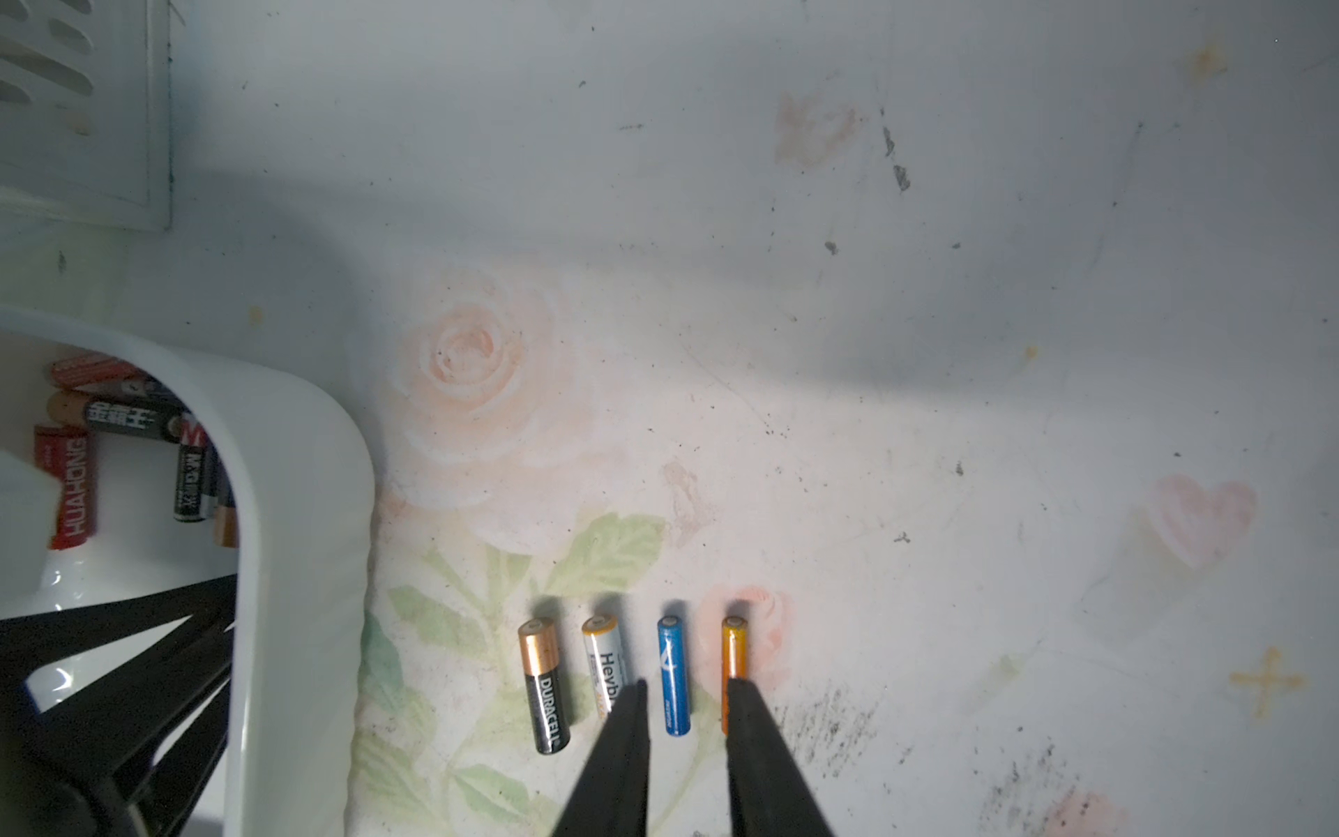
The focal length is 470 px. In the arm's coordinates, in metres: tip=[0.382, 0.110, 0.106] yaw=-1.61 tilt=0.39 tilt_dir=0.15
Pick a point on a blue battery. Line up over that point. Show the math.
Blue battery: at (671, 626)
Where the gripper would land: (692, 544)
Gap right in the image: about -0.008 m
Gap up in the image: about -0.028 m
Image right, in the arm's axes = (cos(yaw), sin(yaw)) = (cos(-1.61), sin(-1.61)) = (-0.039, -0.999)
Image up, in the arm's axes = (-sin(yaw), cos(yaw)) = (0.999, -0.039)
Move = gap right * image right + gap up * image up = -0.008 * (-0.039, -0.999) + (-0.028) * (0.999, -0.039) = (-0.028, 0.009) m
Target = tip + move = (0.382, 0.110) + (-0.028, 0.009) = (0.354, 0.119) m
Distance to move = sqrt((-0.028)^2 + 0.009^2) = 0.029 m
Lined up before moving (within 0.02 m)? 0.029 >= 0.02, so no
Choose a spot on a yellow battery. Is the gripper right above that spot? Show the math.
Yellow battery: at (732, 626)
Where the gripper would land: (692, 544)
Gap right in the image: about 0.016 m
Gap up in the image: about -0.027 m
Image right, in the arm's axes = (cos(yaw), sin(yaw)) = (cos(-1.61), sin(-1.61)) = (-0.039, -0.999)
Image up, in the arm's axes = (-sin(yaw), cos(yaw)) = (0.999, -0.039)
Move = gap right * image right + gap up * image up = 0.016 * (-0.039, -0.999) + (-0.027) * (0.999, -0.039) = (-0.028, -0.015) m
Target = tip + move = (0.382, 0.110) + (-0.028, -0.015) = (0.354, 0.095) m
Distance to move = sqrt((-0.028)^2 + (-0.015)^2) = 0.032 m
Lined up (within 0.02 m)? 0.032 >= 0.02, so no
